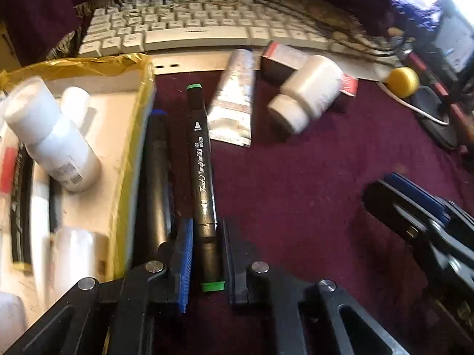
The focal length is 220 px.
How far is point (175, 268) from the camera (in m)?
0.079
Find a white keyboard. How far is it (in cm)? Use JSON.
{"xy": [189, 28], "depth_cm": 19.7}
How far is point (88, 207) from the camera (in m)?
0.135
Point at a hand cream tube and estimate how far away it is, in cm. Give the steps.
Location: (235, 100)
Edges: (213, 96), (252, 98)
Size in pixels = sqrt((252 - 213)**2 + (98 - 96)**2) = 39 px
Physical size ~ 3.1 cm
Distance = focal length * physical size / size in pixels = 220 * 3.1 / 39 = 17.5 cm
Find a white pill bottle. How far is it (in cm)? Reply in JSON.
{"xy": [307, 93], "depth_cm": 13.8}
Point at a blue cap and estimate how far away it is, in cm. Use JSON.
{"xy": [155, 183], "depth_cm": 13.1}
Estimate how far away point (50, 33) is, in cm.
17.4
